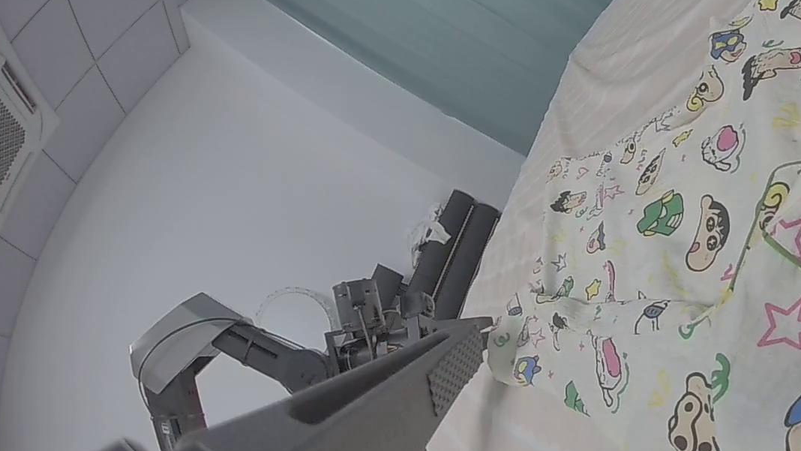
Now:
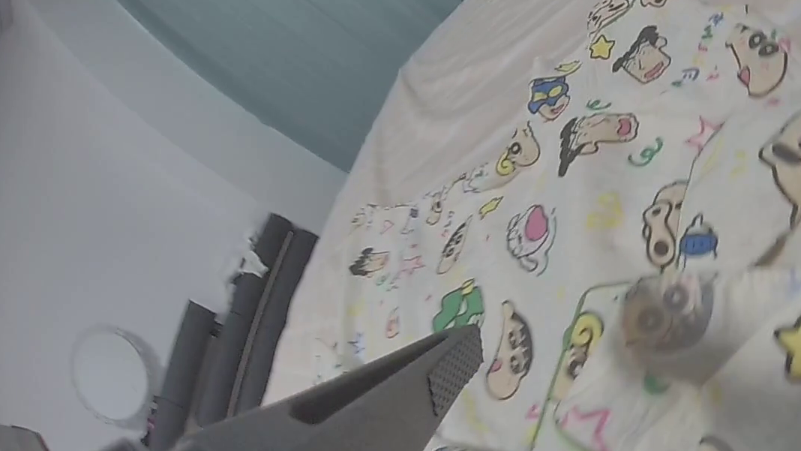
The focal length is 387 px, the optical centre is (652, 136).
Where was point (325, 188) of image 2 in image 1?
[507, 167]
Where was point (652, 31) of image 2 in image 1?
out of view
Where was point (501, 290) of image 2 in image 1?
[699, 190]
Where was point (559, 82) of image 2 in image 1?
[735, 34]
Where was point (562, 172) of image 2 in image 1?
[746, 97]
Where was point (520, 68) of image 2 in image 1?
[694, 31]
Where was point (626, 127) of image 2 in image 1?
[797, 57]
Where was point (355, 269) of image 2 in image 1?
[555, 207]
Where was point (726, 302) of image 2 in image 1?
out of view
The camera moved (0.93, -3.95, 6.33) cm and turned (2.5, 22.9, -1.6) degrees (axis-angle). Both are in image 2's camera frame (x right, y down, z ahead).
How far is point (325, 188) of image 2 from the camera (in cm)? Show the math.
Match in image 1: (507, 167)
Lens distortion: too large to triangulate
Depth by eye ≈ 188.4 cm
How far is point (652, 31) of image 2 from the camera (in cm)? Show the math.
Match in image 1: out of view, so can't triangulate
Depth by eye ≈ 26.9 cm
